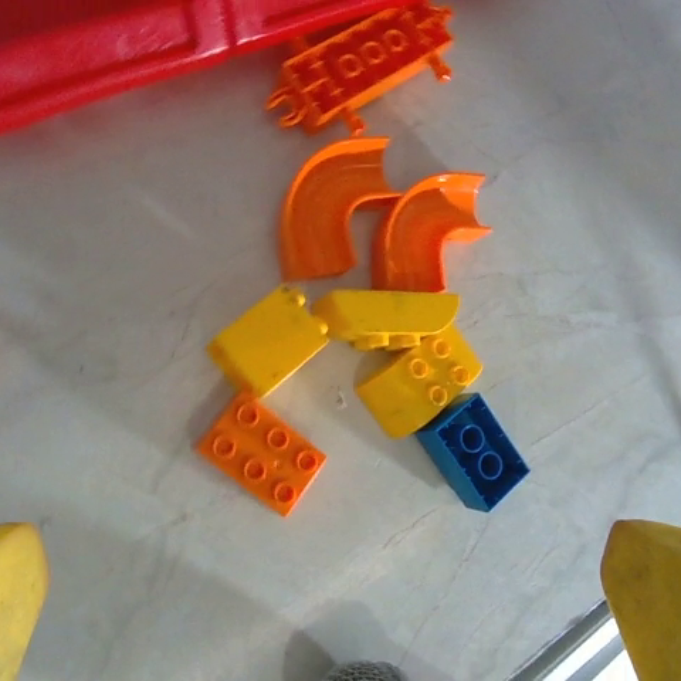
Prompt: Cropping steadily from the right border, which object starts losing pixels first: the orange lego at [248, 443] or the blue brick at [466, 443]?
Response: The blue brick.

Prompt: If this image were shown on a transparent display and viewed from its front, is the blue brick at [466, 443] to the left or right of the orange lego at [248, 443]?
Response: Right.

